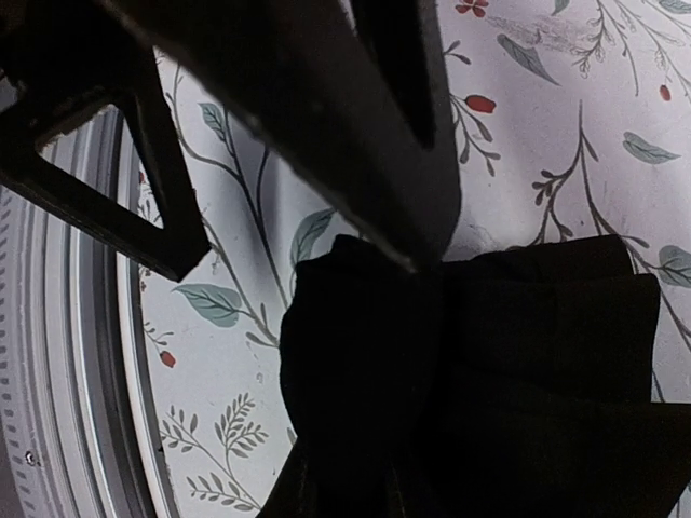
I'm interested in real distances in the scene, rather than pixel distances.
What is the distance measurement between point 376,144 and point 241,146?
121mm

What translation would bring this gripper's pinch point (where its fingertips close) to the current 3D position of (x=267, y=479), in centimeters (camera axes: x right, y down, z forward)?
(-3.0, 2.9, 2.1)

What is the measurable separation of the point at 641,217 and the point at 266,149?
0.467 ft

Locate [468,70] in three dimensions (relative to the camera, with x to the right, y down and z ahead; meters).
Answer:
(0.046, -0.071, 0.123)

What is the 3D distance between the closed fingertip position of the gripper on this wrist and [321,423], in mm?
27

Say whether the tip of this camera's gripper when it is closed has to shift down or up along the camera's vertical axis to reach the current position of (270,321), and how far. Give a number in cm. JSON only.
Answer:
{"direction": "up", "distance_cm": 3.0}

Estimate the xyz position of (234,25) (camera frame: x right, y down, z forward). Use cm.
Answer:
(-0.8, -1.7, 2.2)

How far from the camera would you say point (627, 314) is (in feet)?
0.25

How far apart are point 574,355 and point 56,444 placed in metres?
0.24

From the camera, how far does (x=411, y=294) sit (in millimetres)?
78

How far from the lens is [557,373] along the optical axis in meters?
0.08

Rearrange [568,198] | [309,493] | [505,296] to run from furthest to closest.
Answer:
[568,198] → [505,296] → [309,493]

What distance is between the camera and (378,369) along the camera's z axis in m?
0.07

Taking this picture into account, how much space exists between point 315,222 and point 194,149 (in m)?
0.07

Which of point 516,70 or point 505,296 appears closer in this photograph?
point 505,296

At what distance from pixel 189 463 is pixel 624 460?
0.489 feet

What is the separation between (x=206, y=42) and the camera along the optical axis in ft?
0.08

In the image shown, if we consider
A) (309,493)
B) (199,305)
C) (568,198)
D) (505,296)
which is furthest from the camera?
(199,305)

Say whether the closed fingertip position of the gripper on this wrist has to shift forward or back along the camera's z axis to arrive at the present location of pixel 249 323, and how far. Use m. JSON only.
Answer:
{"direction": "forward", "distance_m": 0.033}

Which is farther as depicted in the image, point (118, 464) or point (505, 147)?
point (118, 464)

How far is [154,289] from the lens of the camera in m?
0.14

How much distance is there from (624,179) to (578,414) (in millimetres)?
83

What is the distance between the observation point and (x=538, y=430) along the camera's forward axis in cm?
7.4

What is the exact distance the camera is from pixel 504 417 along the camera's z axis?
0.08 meters

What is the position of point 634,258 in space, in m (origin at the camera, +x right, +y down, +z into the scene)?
(0.096, 0.001, 0.097)

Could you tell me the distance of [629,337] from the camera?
7.4 cm

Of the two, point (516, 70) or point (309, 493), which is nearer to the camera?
point (309, 493)
